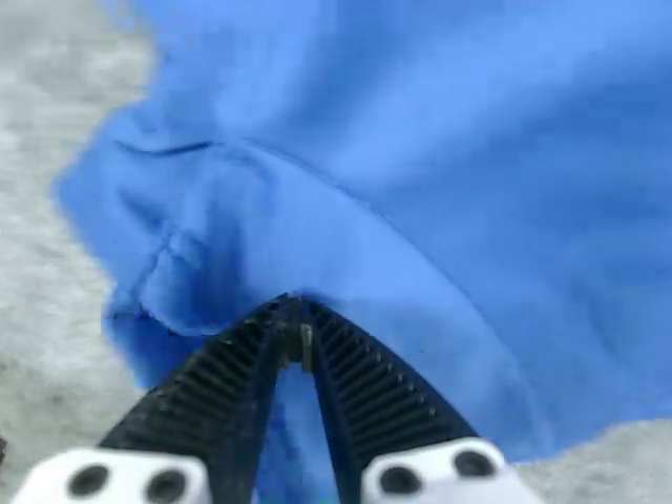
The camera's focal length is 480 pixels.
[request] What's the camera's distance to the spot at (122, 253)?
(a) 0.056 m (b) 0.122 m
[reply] b
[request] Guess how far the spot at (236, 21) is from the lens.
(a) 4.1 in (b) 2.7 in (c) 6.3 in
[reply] a
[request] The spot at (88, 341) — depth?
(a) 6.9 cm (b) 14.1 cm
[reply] b
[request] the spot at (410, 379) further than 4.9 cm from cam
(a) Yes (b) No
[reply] a
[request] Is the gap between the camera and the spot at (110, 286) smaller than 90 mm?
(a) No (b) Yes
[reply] a
